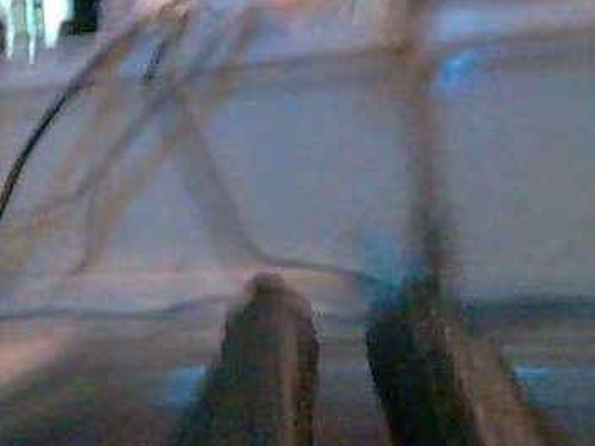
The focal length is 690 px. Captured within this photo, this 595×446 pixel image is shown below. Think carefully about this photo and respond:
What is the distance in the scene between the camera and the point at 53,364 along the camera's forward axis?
0.470m

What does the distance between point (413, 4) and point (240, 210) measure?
19.6cm

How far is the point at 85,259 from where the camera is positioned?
55.1 centimetres

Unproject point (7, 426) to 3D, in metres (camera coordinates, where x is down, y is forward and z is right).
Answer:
(0.113, 0.383, -0.161)

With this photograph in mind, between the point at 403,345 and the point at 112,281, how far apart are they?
488mm

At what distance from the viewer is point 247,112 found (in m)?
0.497

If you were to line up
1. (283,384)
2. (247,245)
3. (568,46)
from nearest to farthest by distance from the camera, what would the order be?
(283,384), (568,46), (247,245)

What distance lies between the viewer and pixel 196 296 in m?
0.522

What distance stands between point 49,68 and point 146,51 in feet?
0.284

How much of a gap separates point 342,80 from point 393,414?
41.2 cm

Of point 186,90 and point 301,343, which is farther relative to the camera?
point 186,90

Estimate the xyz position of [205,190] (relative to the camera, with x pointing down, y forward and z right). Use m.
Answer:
(-0.024, 0.514, -0.070)

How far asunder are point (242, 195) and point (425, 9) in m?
0.188

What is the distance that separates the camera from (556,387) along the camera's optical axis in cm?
37.1

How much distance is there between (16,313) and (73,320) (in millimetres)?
55

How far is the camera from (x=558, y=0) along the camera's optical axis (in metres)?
0.415

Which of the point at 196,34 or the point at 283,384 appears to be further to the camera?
the point at 196,34

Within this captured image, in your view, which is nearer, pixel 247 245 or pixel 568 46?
pixel 568 46

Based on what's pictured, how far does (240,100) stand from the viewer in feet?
1.630

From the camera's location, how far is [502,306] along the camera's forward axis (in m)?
0.463

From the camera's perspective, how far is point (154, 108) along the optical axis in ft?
1.672

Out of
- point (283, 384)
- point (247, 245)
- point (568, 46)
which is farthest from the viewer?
point (247, 245)

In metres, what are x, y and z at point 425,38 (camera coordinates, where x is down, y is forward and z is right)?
(-0.116, 0.422, 0.080)
